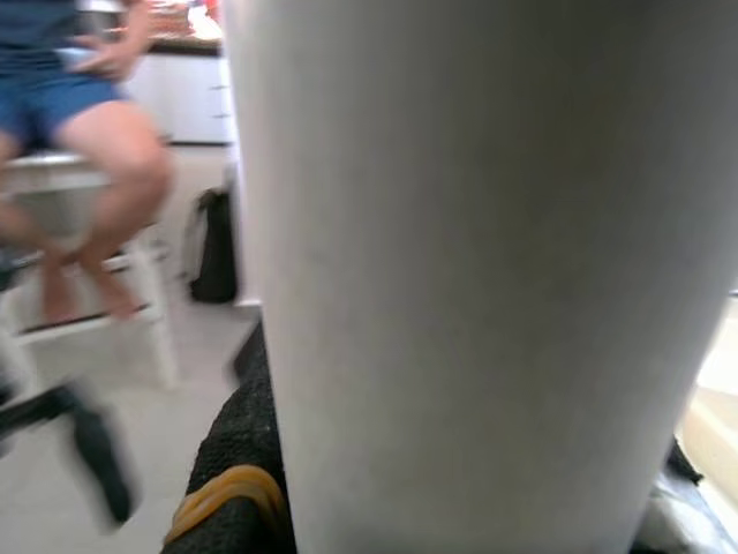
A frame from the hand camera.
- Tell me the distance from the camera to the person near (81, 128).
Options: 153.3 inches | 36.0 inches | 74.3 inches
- 36.0 inches
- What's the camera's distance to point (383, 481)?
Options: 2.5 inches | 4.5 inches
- 2.5 inches
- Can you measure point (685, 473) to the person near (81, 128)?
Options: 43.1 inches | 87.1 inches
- 43.1 inches
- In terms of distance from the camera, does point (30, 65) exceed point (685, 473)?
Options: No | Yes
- Yes
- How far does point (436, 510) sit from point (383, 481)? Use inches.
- 0.3 inches
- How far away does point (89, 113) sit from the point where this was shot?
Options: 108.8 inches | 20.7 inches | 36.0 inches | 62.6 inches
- 36.0 inches
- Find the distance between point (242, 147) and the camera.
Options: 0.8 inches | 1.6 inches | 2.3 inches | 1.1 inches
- 2.3 inches
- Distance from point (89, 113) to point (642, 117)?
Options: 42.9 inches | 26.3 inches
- 42.9 inches
